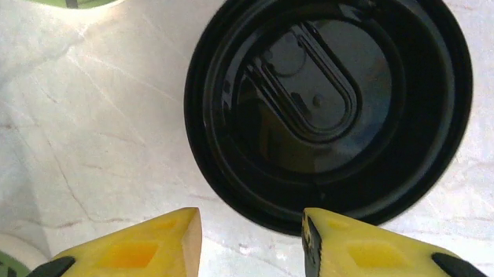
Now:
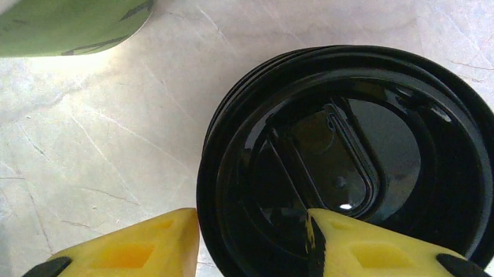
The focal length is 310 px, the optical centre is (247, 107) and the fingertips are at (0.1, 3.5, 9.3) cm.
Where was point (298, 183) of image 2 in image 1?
[280, 108]
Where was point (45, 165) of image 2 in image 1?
[58, 113]
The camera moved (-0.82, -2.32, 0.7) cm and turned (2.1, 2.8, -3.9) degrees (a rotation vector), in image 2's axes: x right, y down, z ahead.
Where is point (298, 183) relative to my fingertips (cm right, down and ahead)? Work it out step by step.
Match in image 1: (280, 108)
Lens distortion: small
Corrected for the turn = (280, 108) rotated by (-2.1, -2.8, 3.9) degrees = (264, 121)
Parallax in y = 121 − 183 = -62 px
Pixels from centre = 121 − 107 = 14 px
Depth = (focal length × move down − pixels from centre × move ahead) / parallax = (310 × (-2.32) − 14 × 0.7) / (-62) = (-719.2 − 9.8) / (-62) = -729 / (-62) = 11.8 cm
Right of the camera = (x − centre x) × depth / focal length = (298 − 247) × 11.8 / 310 = 1.9 cm
Down from the camera = (y − centre y) × depth / focal length = (183 − 107) × 11.8 / 310 = 2.9 cm
Offset = (right, down, depth) − fingertips = (1.9, 2.9, 11.8) − (0.1, 3.5, 9.3) = (1.8, -0.6, 2.5) cm
Is that point where the fingertips would close? no
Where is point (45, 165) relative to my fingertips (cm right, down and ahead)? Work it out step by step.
Match in image 1: (58, 113)
Lens distortion: small
Corrected for the turn = (58, 113) rotated by (-2.1, -2.8, 3.9) degrees = (36, 111)
Parallax in y = 111 − 165 = -54 px
Pixels from centre = 111 − 107 = 4 px
Depth = (focal length × move down − pixels from centre × move ahead) / parallax = (310 × (-2.32) − 4 × 0.7) / (-54) = (-719.2 − 2.8) / (-54) = -722 / (-54) = 13.4 cm
Right of the camera = (x − centre x) × depth / focal length = (45 − 247) × 13.4 / 310 = -8.7 cm
Down from the camera = (y − centre y) × depth / focal length = (165 − 107) × 13.4 / 310 = 2.5 cm
Offset = (right, down, depth) − fingertips = (-8.7, 2.5, 13.4) − (0.1, 3.5, 9.3) = (-8.8, -1.0, 4.1) cm
Is that point where the fingertips would close? no
